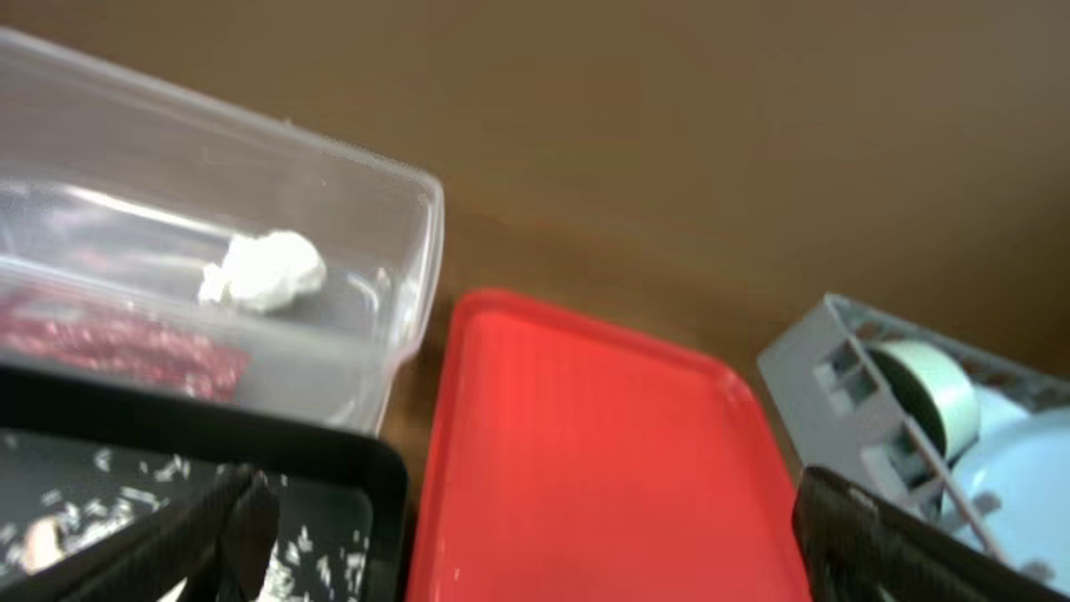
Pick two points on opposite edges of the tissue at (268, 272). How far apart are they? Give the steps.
Actual span ≈ 8.3 cm
Endpoints: (203, 272), (326, 272)
Span in the image = 326 − 203 = 123 px
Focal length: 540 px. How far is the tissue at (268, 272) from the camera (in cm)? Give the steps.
Distance = focal length × actual span ÷ span in the image = 540 × 8.3 ÷ 123 = 36.4 cm
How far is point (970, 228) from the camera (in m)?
0.67
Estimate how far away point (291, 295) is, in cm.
37.0
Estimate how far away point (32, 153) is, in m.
0.37
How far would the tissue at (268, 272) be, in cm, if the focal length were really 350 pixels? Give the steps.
Distance = focal length × actual span ÷ span in the image = 350 × 8.3 ÷ 123 = 23.6 cm
